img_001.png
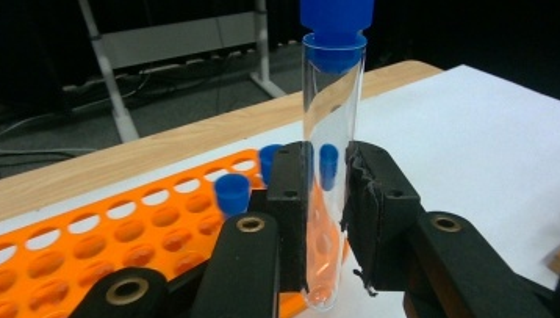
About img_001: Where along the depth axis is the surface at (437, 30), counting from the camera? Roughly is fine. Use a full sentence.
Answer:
As far as I can tell, the surface at (437, 30) is 118 cm from the camera.
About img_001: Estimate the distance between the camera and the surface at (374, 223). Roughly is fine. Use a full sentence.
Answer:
The surface at (374, 223) has a depth from the camera of 8 cm.
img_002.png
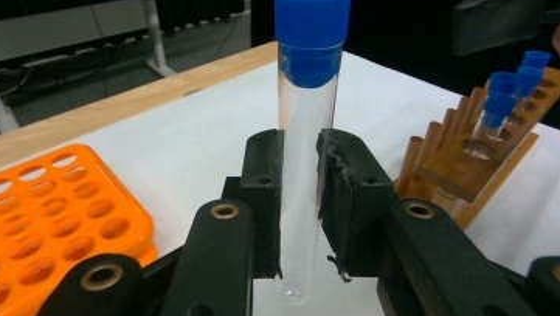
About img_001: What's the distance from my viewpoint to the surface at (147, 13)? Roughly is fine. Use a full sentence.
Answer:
Looking through the camera, the surface at (147, 13) is about 171 cm away.
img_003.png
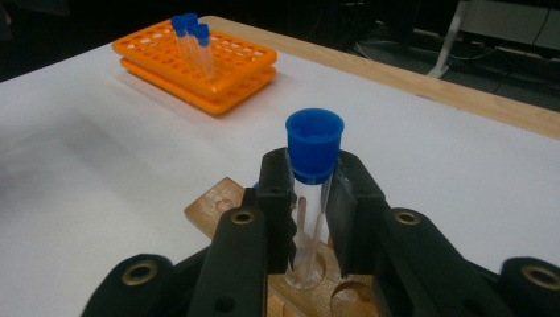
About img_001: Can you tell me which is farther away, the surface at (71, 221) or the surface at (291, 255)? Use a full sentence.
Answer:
Measured from the camera, the farther of the surface at (71, 221) and the surface at (291, 255) is the surface at (71, 221).
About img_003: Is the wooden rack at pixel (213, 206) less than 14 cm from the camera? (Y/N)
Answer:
N
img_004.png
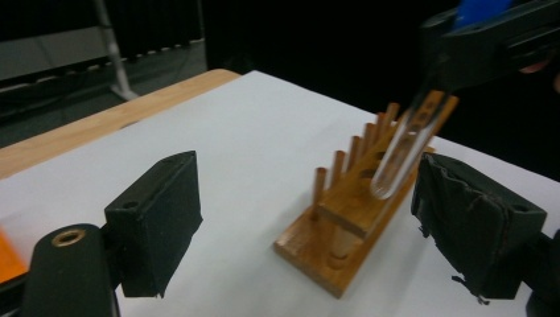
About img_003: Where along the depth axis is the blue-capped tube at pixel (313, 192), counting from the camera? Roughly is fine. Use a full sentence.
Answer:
The blue-capped tube at pixel (313, 192) sits 8 cm from the camera.
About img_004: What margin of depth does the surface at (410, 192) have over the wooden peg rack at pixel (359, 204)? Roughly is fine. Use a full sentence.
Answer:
The front-to-back separation from the wooden peg rack at pixel (359, 204) back to the surface at (410, 192) is 13 cm.
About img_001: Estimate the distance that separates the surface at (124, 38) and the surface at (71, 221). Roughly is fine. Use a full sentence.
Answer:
A string stretched from the surface at (124, 38) to the surface at (71, 221) would measure 149 cm.
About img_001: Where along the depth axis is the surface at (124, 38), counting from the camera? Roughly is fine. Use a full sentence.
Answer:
The range from the camera to the surface at (124, 38) is 149 cm.
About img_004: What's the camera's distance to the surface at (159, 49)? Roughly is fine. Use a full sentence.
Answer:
Relative to the camera, the surface at (159, 49) sits at a depth of 224 cm.
